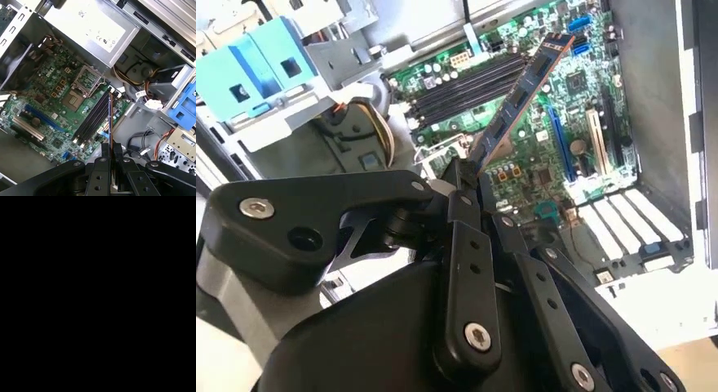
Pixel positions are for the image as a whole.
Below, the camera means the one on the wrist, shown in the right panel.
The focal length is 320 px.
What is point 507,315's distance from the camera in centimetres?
8.2

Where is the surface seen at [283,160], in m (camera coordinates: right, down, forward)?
(-0.159, -0.032, 0.296)

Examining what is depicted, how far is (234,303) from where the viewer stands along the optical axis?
66mm

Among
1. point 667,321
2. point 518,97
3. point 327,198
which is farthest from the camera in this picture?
point 667,321

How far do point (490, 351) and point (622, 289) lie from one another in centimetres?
28.5

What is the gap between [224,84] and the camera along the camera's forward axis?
0.713ft

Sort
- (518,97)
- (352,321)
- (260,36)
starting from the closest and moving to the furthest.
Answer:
(352,321), (518,97), (260,36)

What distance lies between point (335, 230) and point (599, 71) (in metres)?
0.366

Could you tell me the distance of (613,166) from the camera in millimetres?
405

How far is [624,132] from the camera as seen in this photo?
1.268 feet

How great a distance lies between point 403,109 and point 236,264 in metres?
0.315

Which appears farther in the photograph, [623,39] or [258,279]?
[623,39]

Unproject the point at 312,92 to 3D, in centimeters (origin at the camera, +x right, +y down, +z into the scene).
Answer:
(-10.2, -7.4, 22.8)

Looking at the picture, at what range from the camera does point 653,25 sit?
259 millimetres

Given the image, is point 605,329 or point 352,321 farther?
point 605,329

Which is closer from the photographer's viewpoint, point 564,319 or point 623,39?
point 564,319

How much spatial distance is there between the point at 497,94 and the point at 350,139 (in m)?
0.190

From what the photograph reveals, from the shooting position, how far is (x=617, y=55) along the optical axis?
0.348 m

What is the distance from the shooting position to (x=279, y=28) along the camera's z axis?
20.1 centimetres

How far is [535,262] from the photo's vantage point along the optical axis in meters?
0.097

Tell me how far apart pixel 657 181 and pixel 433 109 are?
0.904 feet

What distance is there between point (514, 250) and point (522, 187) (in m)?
0.328

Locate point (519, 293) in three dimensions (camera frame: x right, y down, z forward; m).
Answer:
(0.017, 0.026, 0.087)
